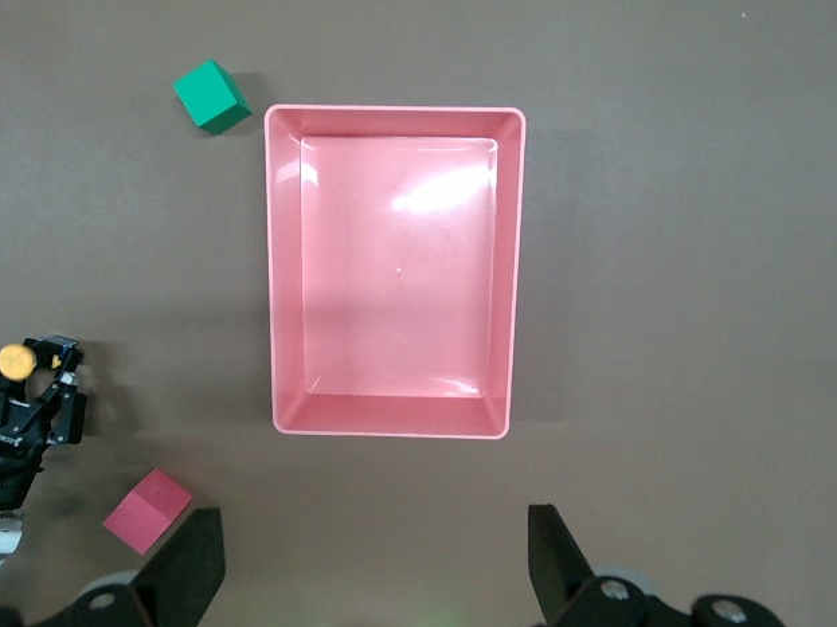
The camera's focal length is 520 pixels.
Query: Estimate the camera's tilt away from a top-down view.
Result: 10°.
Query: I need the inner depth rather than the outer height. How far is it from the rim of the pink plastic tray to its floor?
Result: 9.2 cm.
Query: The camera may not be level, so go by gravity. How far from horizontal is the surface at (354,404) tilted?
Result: 85°.
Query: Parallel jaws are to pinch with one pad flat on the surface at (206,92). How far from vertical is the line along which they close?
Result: 2°.
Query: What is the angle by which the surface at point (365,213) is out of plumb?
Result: 90°.
